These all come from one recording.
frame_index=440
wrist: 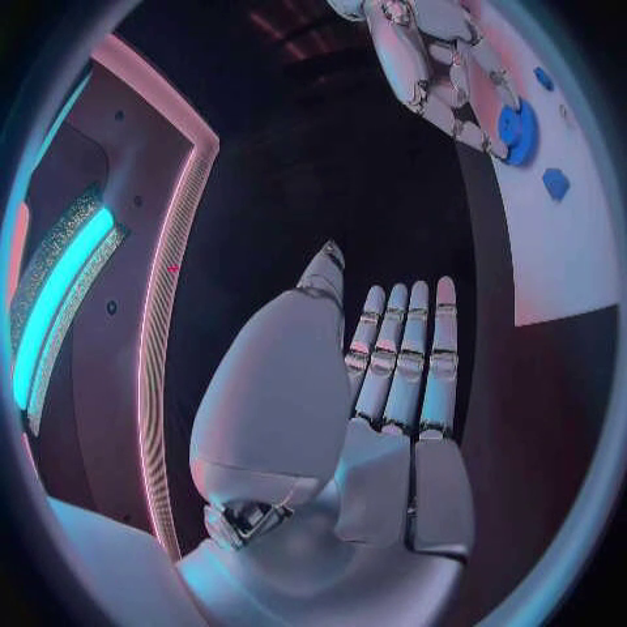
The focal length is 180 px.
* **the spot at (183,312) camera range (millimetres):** 1062
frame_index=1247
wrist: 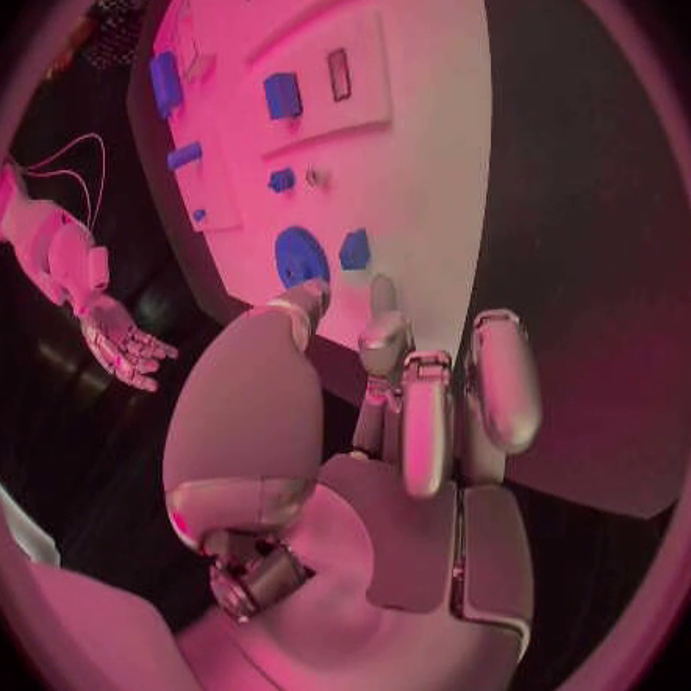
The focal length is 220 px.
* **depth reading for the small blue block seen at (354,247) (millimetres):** 132
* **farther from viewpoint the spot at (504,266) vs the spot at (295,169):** spot at (295,169)
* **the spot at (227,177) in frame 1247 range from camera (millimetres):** 171
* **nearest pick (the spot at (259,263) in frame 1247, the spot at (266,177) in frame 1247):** spot at (266,177) in frame 1247
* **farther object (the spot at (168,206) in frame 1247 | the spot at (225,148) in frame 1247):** spot at (168,206) in frame 1247
